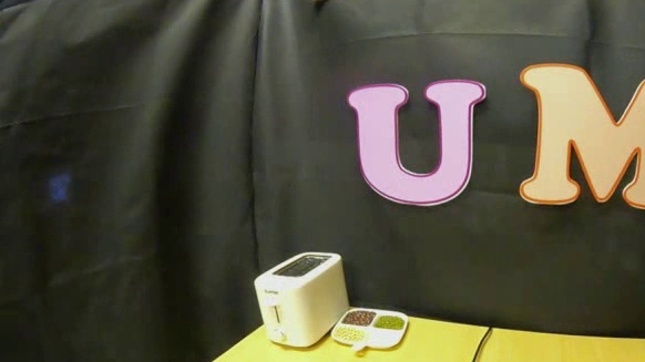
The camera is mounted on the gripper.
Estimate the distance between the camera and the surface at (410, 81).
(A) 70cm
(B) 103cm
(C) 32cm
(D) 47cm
A
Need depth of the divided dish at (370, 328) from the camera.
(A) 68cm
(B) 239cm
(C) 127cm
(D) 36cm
A
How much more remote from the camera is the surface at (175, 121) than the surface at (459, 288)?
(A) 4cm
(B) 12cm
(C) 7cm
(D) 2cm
B
